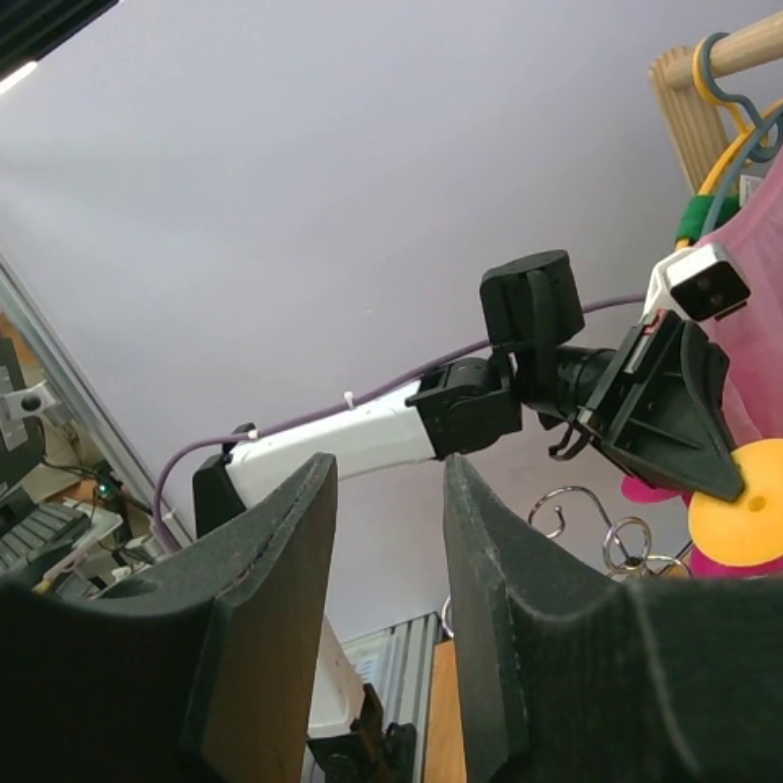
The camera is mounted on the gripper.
1. Relative to where the hand is now, is the rack at (777, 36) left or right? Use a full sentence.
With respect to the fingers, the rack at (777, 36) is located on the right.
2. In the approach direction, what's the distance between the fingertips and the rack at (777, 36)? No need to be exact. Use a full sentence.
The along-axis distance from the fingertips to the rack at (777, 36) works out to 359 mm.
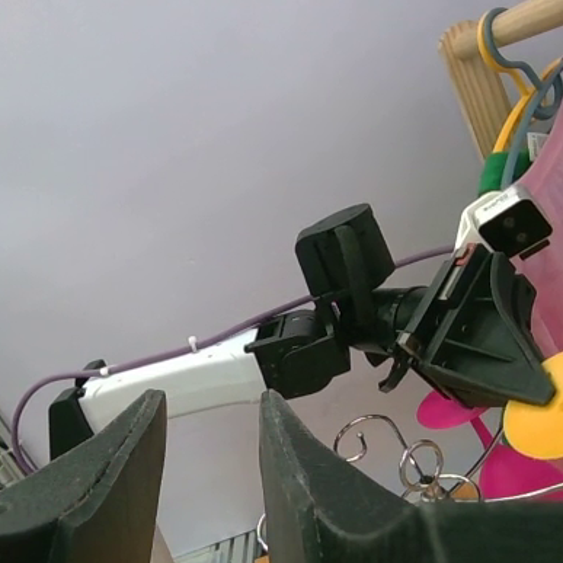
3. Relative to where the hand is now, is the rack at (554, 8) left or right? Use a full sentence.
With respect to the fingers, the rack at (554, 8) is located on the right.
4. In the approach direction, what's the distance between the fingertips and the rack at (554, 8)? No need to be exact. Use a full sentence.
The along-axis distance from the fingertips to the rack at (554, 8) works out to 356 mm.
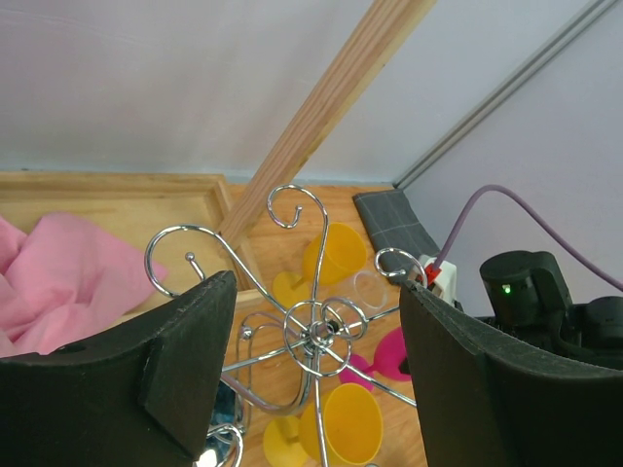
5. Relative to where the hand is now, is the orange-yellow plastic cup at (351, 413) left or right? Use a full sentence.
With respect to the fingers, the orange-yellow plastic cup at (351, 413) is located on the right.
6. In the approach direction, what's the distance between the fingertips and the orange-yellow plastic cup at (351, 413)? No need to be exact. Use a full sentence.
The along-axis distance from the fingertips to the orange-yellow plastic cup at (351, 413) works out to 52 mm.
